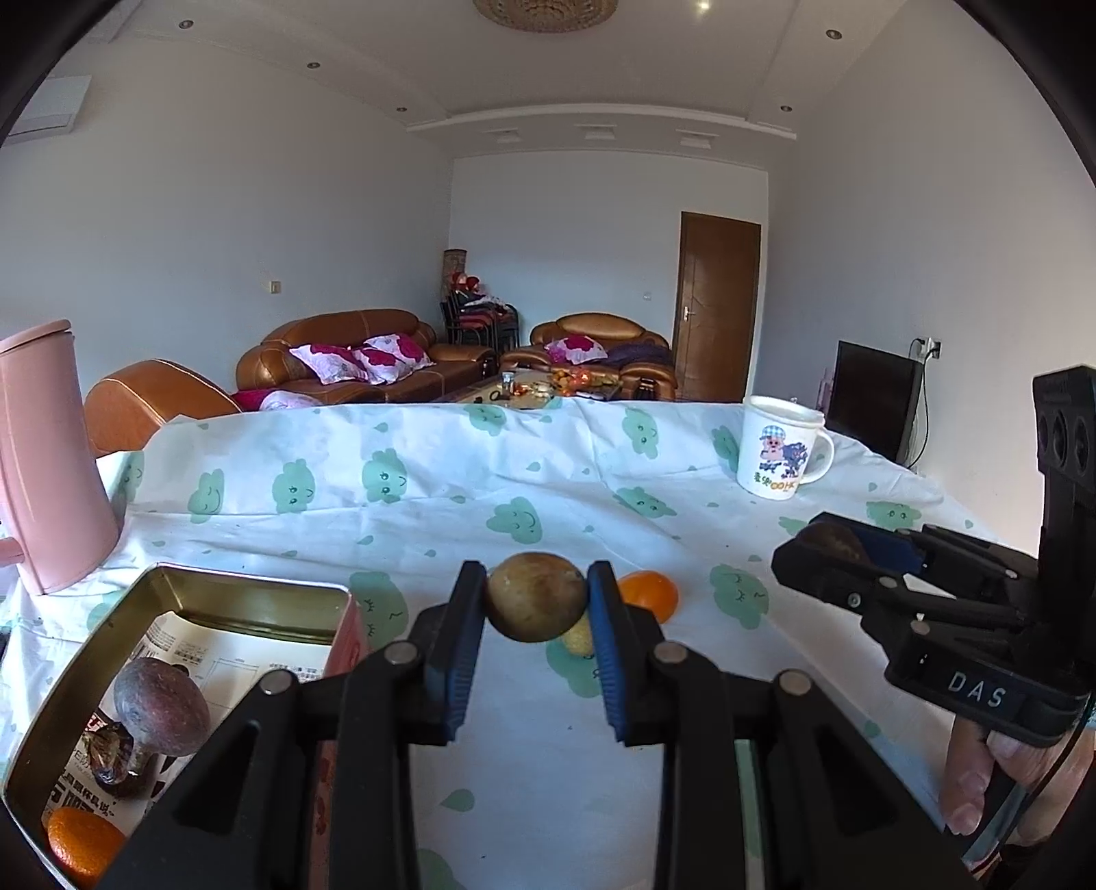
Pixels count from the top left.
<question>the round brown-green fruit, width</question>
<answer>The round brown-green fruit: about 2.7 centimeters.</answer>
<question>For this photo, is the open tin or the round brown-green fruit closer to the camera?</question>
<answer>The round brown-green fruit, by the look of it.</answer>
